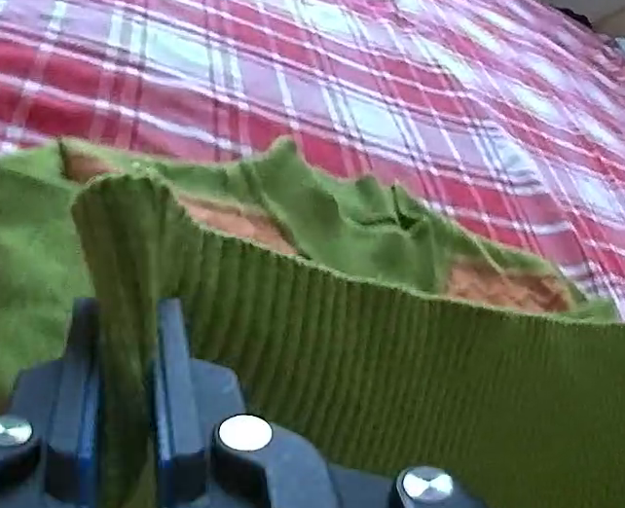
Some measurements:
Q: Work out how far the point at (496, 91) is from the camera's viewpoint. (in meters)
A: Maybe 0.657 meters.
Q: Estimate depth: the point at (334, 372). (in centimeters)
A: Depth: 14.5 centimeters.
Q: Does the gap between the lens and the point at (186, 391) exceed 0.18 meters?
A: Nope
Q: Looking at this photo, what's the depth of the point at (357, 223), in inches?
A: The depth is 13.4 inches.
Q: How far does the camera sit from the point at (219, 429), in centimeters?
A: It's about 8.2 centimeters away.
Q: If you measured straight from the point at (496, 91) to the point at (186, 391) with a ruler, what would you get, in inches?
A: Around 25.4 inches, point to point.
